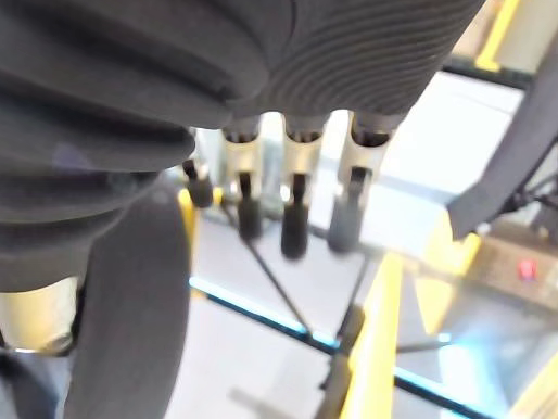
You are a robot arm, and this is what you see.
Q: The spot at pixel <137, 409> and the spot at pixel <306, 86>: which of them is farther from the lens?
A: the spot at pixel <137, 409>
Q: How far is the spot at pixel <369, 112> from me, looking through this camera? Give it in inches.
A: 3.7 inches
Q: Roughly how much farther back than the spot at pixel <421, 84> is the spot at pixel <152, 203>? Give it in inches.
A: 1.2 inches
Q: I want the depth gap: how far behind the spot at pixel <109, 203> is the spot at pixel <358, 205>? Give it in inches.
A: 2.8 inches
